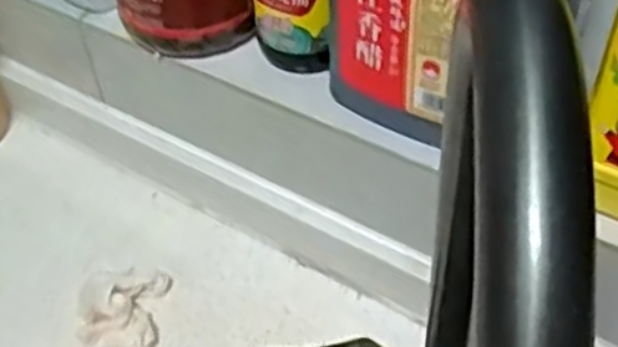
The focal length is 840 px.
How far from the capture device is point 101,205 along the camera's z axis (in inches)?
26.91

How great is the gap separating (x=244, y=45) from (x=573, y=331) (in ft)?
1.535

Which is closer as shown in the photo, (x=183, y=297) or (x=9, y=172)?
(x=183, y=297)

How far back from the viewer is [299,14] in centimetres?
54.7

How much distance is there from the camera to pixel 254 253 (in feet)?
2.169

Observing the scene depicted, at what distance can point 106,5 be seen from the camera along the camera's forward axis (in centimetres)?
63.6

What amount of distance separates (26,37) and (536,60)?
0.636 m

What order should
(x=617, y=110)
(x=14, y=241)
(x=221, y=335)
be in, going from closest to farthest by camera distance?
(x=617, y=110)
(x=221, y=335)
(x=14, y=241)

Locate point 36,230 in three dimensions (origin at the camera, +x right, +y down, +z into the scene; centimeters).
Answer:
(-22.1, 4.6, 67.3)

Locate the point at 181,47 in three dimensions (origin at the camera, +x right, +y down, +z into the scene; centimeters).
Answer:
(-9.2, -9.0, 60.1)

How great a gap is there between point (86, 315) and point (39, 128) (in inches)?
8.60

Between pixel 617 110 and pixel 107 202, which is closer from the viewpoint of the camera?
pixel 617 110

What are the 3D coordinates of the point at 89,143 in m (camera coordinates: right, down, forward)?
(-0.196, -0.027, 0.741)

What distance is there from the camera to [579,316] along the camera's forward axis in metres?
0.161

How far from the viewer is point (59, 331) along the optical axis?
1.979ft

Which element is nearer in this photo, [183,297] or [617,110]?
[617,110]

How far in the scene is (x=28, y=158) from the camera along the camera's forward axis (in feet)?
2.392

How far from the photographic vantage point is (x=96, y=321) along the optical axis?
1.955 ft

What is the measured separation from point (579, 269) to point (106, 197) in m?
0.572

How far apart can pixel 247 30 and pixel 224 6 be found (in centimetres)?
2.8

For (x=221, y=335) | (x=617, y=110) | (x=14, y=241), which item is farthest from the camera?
(x=14, y=241)

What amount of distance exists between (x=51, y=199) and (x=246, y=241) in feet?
0.557

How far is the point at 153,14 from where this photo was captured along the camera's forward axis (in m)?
0.573
